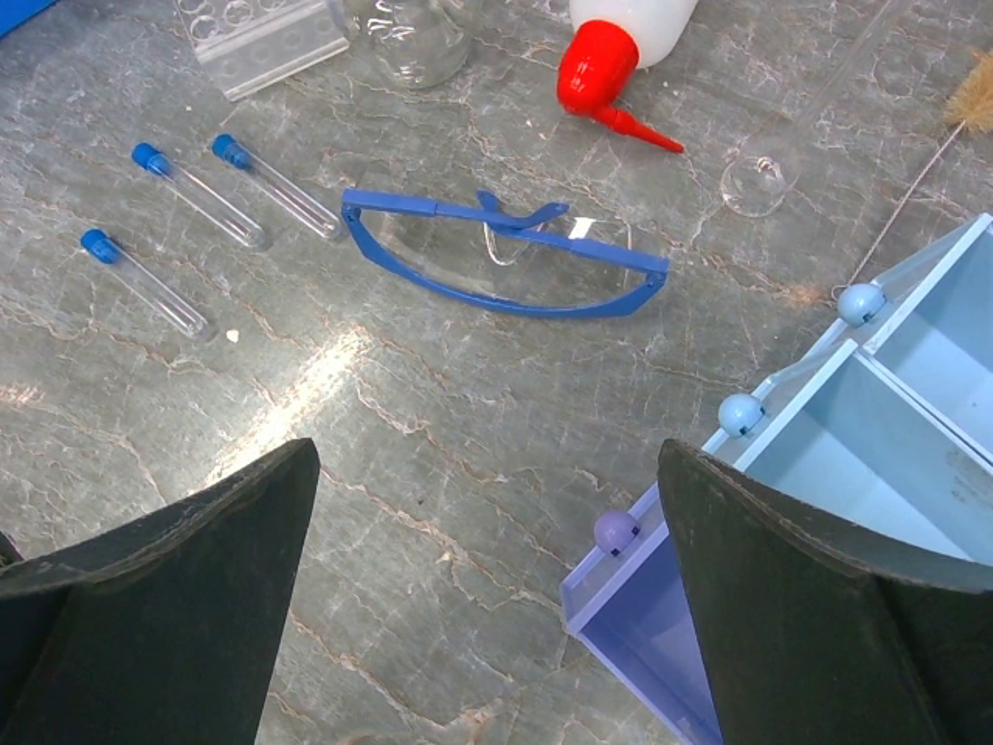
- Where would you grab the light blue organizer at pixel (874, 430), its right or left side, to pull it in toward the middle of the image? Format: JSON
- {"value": "left"}
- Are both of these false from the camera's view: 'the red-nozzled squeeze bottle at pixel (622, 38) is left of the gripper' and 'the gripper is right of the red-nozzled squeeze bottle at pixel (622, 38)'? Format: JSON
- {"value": "yes"}
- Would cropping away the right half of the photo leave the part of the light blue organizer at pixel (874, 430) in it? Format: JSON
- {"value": "no"}
